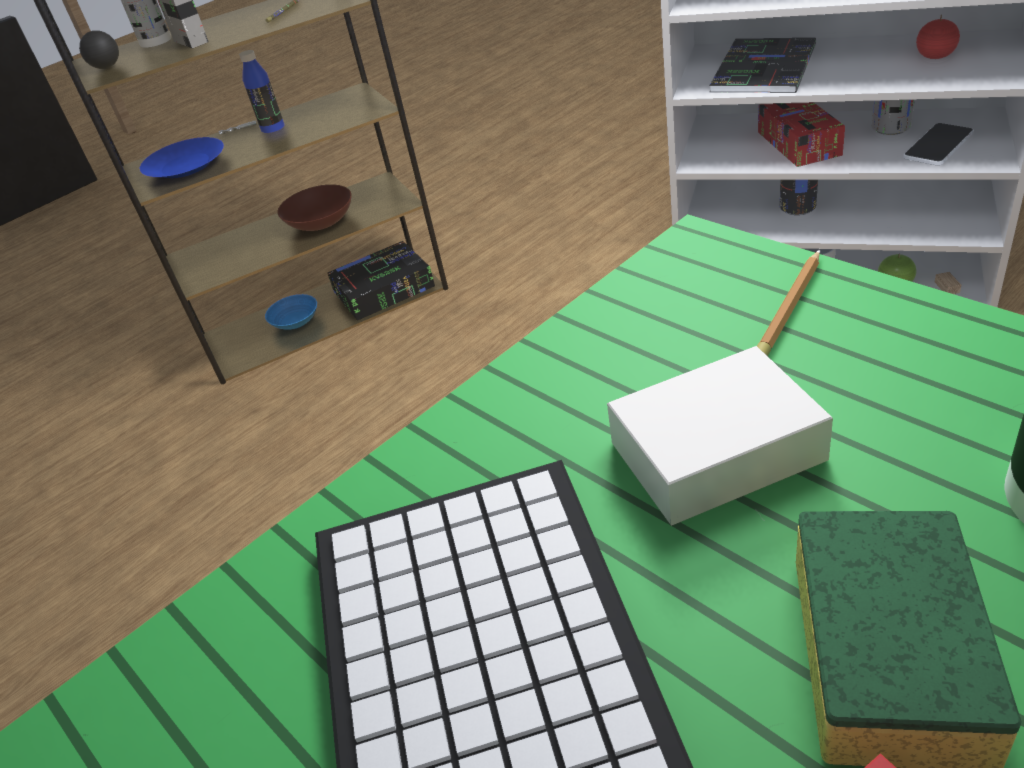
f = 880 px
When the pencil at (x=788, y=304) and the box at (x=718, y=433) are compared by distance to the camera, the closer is the box.
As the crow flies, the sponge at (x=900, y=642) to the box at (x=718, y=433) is 13.1 cm.
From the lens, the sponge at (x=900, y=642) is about 32.3 cm away.
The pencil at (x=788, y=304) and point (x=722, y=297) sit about 4.4 cm from each other.
